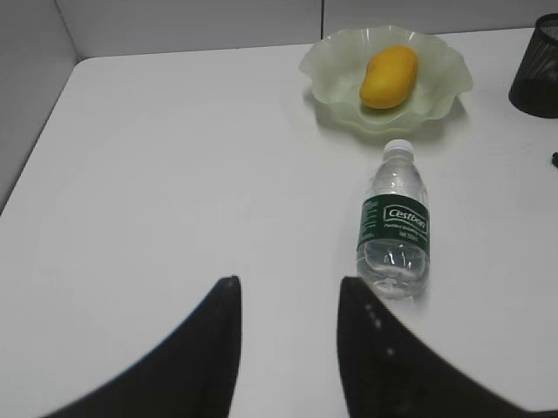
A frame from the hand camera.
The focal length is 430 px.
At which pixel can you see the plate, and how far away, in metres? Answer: <336, 73>, 0.610 meters
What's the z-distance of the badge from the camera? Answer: There isn't a badge in this view.
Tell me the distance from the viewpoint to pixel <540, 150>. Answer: Around 0.510 meters.
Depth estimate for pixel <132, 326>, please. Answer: Around 0.379 meters.
